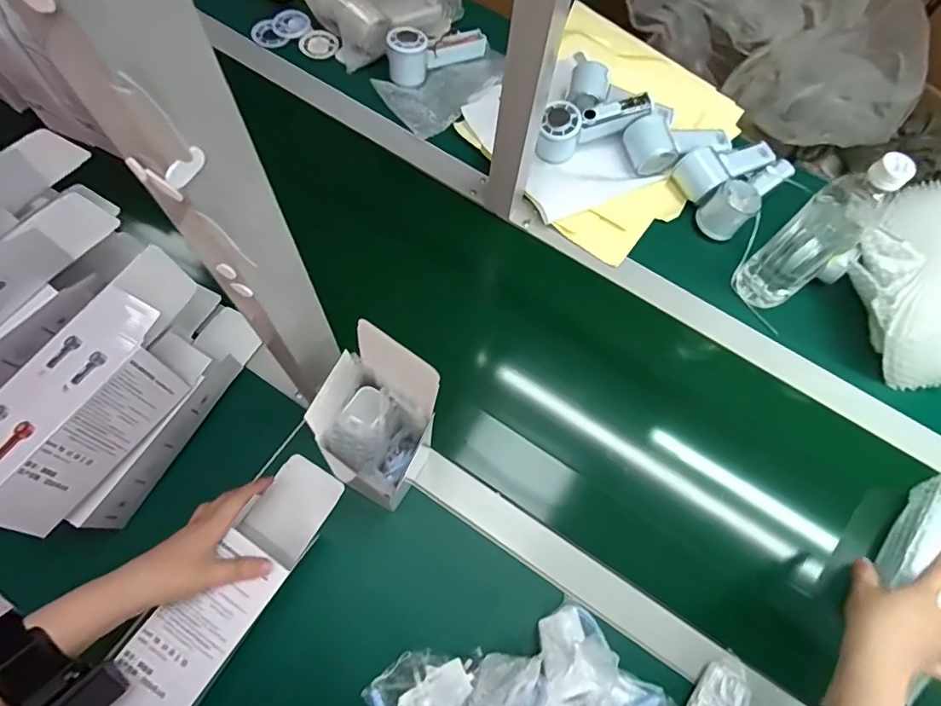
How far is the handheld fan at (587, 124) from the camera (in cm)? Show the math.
Opposite edges: (536, 155), (647, 93)
Physical span ~ 16.9 cm
Apparent span = sqrt((647 - 536)**2 + (155 - 93)**2) = 127 px
Focal length ~ 510 px
Distance = focal length * physical span / apparent span = 510 * 16.9 / 127 = 67.9 cm
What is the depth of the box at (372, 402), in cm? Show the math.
Opposite edges: (412, 352), (340, 480)
Physical span ~ 12.0 cm
Apparent span = sqrt((412 - 340)**2 + (480 - 352)**2) = 147 px
Distance = focal length * physical span / apparent span = 510 * 12.0 / 147 = 41.6 cm
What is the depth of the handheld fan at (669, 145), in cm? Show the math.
Opposite edges: (630, 164), (723, 131)
Physical span ~ 13.2 cm
Apparent span = sqrt((723 - 630)**2 + (164 - 131)**2) = 99 px
Distance = focal length * physical span / apparent span = 510 * 13.2 / 99 = 68.0 cm
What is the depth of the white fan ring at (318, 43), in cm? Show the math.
Opposite edges: (298, 45), (339, 45)
Physical span ~ 6.3 cm
Apparent span = 339 - 298 = 41 px
Distance = focal length * physical span / apparent span = 510 * 6.3 / 41 = 78.4 cm
